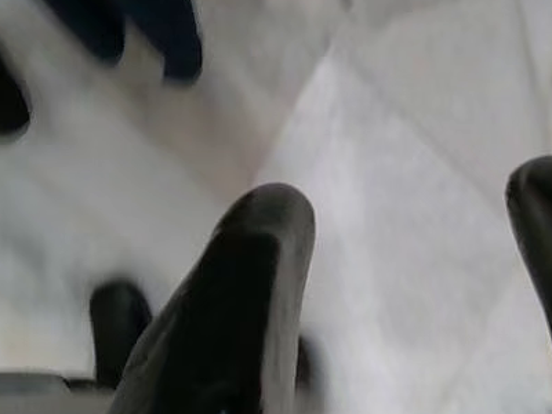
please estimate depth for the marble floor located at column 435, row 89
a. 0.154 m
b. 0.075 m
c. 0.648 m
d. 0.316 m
c.
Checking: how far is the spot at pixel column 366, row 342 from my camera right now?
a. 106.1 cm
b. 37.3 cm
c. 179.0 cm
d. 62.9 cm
d.
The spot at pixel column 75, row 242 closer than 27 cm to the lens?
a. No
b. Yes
a.
